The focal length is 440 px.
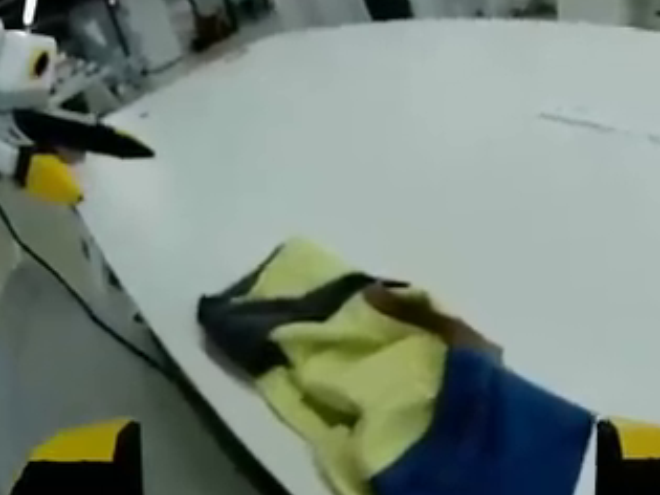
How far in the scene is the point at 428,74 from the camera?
0.856 metres

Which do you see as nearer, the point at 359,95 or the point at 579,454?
the point at 579,454

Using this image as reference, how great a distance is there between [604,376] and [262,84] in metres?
1.119

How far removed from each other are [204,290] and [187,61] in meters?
5.764

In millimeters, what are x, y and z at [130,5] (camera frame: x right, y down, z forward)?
(-2664, -3100, 4764)

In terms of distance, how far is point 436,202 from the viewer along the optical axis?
0.487m

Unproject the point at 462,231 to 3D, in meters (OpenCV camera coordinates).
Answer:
(0.132, -0.015, 0.433)

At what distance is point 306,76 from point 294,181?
1.907 ft

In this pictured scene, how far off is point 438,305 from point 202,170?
0.590 metres

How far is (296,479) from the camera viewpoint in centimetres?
27.9

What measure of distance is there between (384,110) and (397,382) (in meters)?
0.575

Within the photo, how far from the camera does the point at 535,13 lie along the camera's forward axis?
3476 mm

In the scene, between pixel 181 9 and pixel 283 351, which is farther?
pixel 181 9

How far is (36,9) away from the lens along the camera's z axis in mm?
4155

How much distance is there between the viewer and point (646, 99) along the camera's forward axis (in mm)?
534

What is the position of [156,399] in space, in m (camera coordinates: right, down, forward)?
(-0.173, 0.150, 0.398)

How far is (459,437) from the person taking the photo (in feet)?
0.804

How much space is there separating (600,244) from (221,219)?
0.473 m

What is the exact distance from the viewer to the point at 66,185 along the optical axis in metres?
0.292

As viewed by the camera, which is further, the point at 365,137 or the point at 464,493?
the point at 365,137

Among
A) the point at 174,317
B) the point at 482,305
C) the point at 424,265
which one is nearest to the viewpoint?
the point at 482,305

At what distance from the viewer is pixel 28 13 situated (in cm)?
408.5

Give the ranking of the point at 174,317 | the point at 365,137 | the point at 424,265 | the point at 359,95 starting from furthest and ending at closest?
1. the point at 359,95
2. the point at 365,137
3. the point at 174,317
4. the point at 424,265
